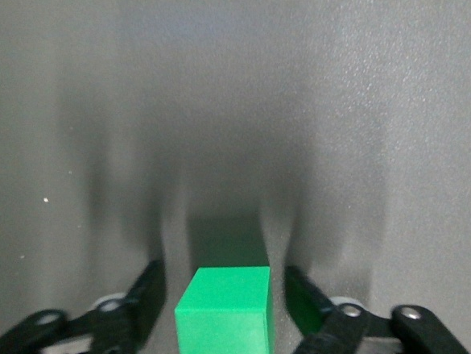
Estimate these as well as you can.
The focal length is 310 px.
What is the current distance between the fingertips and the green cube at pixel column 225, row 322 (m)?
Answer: approx. 0.051 m
